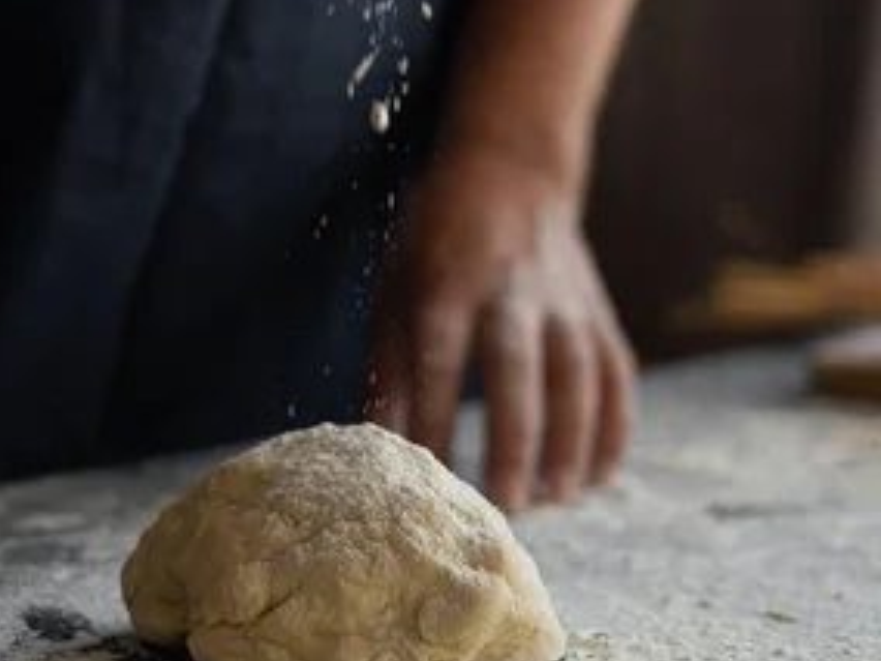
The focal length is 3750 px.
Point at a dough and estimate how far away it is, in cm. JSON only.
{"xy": [339, 572], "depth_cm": 146.9}
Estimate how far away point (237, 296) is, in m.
1.901
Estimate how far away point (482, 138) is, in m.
2.017
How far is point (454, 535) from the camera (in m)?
1.500
